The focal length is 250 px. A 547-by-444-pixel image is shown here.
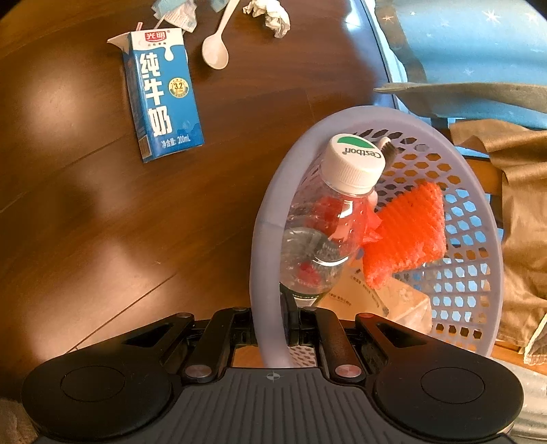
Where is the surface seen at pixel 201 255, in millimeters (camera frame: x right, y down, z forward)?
(-65, 21, 253)

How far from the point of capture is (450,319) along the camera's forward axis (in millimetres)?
175

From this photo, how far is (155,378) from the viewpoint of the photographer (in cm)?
4.9

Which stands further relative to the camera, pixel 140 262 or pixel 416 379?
pixel 140 262

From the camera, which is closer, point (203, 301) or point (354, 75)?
point (203, 301)

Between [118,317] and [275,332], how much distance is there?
182 millimetres

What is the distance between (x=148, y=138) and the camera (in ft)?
0.546

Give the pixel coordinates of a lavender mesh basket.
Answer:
[471,239]

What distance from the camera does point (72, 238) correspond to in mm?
167

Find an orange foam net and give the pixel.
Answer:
(406, 232)

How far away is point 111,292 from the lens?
19.5cm

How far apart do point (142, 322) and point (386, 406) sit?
0.773ft

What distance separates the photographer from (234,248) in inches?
11.00

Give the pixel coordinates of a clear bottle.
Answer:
[328,218]

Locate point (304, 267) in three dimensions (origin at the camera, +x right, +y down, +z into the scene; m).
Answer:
(0.021, 0.017, 0.132)

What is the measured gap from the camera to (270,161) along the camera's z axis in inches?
11.67

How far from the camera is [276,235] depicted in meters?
0.102

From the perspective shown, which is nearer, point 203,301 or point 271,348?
point 271,348

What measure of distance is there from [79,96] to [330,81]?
362mm

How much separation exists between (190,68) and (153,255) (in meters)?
0.192

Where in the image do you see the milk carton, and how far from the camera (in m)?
[160,95], 0.162 m
